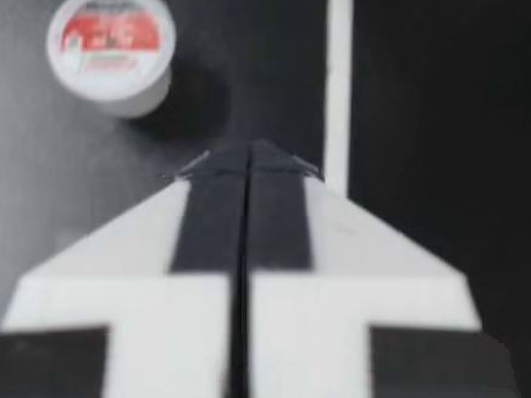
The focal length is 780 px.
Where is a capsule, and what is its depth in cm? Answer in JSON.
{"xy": [111, 45], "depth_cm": 30.6}
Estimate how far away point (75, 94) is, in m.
0.342
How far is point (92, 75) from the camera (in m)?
0.302
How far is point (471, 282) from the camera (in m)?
0.316
